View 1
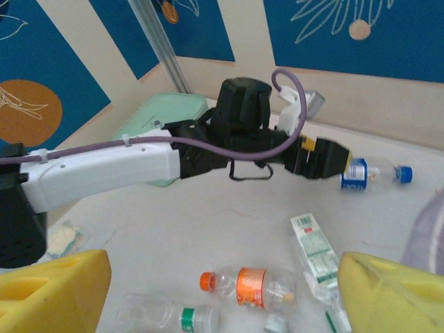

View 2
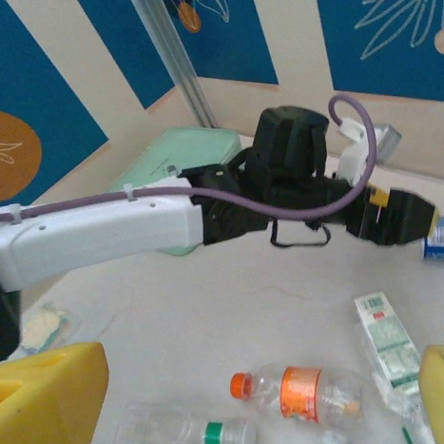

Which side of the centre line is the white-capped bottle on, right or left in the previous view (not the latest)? Left
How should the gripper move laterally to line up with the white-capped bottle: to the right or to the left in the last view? Left
